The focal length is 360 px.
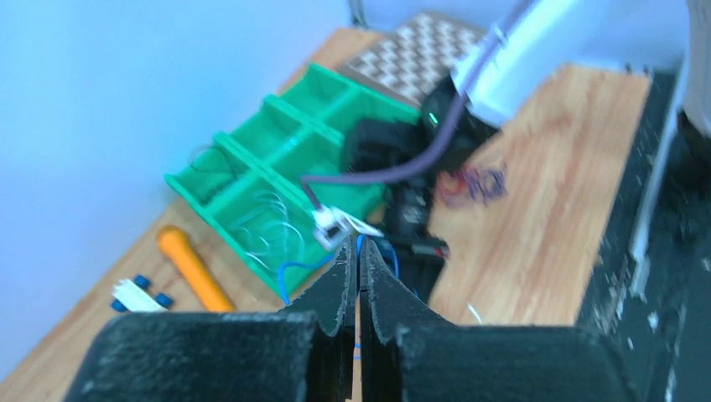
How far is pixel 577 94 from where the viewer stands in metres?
0.666

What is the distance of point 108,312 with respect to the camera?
1.949 feet

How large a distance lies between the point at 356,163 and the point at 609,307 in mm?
374

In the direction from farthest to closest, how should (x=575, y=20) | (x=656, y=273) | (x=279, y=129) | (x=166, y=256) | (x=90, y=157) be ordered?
(x=279, y=129)
(x=166, y=256)
(x=90, y=157)
(x=656, y=273)
(x=575, y=20)

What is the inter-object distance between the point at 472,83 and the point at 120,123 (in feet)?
1.837

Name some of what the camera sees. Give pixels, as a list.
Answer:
- blue cable (282,274)

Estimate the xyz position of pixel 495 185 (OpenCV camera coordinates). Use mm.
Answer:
(216, -31, 589)

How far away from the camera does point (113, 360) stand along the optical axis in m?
0.031

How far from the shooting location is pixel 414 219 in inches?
16.72

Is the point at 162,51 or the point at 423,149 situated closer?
the point at 423,149

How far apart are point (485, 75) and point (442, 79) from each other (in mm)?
63

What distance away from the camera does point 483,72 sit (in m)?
0.323

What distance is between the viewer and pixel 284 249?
1.929 feet

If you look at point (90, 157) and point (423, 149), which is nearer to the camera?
point (423, 149)

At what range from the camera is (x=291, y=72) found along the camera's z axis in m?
0.868

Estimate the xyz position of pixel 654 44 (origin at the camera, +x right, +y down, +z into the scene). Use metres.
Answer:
(0.559, -0.305, 0.684)

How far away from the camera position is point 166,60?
61.3 centimetres

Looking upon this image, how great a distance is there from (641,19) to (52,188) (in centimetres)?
104.3
